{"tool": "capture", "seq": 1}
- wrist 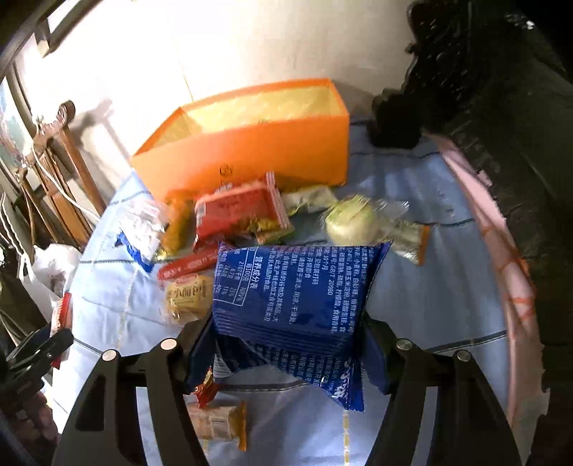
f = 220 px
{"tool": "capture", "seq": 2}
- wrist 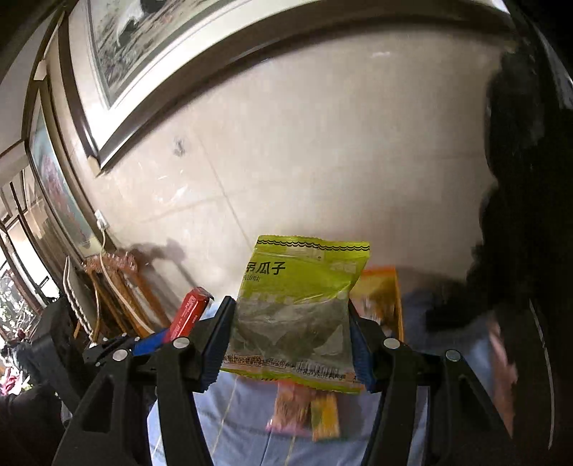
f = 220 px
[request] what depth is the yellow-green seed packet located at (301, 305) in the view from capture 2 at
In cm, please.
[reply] Depth: 11.1 cm.
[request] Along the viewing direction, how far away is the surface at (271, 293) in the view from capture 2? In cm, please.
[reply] It's about 11.7 cm away.
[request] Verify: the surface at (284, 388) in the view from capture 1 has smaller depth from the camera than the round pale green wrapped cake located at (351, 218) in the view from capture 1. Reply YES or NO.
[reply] YES.
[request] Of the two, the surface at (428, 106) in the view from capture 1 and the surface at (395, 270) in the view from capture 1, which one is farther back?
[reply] My answer is the surface at (428, 106) in the view from capture 1.
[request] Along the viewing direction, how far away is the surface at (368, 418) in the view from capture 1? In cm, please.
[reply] Looks like 15.2 cm.
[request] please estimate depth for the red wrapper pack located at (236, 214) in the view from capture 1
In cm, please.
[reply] That's 24.8 cm.
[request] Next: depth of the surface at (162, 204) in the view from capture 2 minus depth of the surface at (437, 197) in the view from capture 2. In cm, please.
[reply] It's 19.5 cm farther away.
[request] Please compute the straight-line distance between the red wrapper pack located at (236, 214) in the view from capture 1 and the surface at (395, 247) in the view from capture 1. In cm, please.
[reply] It's about 19.4 cm.
